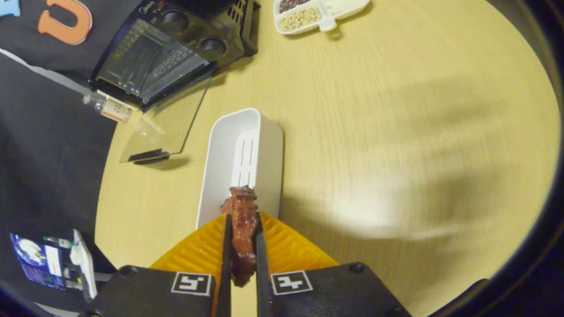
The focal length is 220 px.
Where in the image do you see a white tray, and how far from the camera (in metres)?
(222, 167), 0.235 metres

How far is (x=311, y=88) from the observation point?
23.4 centimetres

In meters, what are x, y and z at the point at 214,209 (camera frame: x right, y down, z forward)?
(-0.069, 0.065, 0.215)

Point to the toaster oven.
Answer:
(175, 41)

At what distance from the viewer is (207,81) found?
1.090 ft

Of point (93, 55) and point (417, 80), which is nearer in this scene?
point (417, 80)

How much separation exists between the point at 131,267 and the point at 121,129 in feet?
2.693

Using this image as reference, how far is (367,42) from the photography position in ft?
0.684

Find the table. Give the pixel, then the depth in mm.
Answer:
(413, 107), 164 mm

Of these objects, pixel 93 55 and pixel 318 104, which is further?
pixel 93 55

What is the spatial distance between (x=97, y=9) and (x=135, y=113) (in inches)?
19.09

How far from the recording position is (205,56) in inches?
10.65

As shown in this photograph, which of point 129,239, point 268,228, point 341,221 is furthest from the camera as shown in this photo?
point 129,239

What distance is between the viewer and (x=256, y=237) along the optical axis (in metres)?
0.114

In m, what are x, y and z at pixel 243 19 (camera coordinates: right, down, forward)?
(-0.057, -0.280, 0.297)

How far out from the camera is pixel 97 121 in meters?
0.672

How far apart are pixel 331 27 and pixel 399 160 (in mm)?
205

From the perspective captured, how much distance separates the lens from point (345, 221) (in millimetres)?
172

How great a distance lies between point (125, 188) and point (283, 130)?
0.476m

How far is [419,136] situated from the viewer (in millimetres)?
156
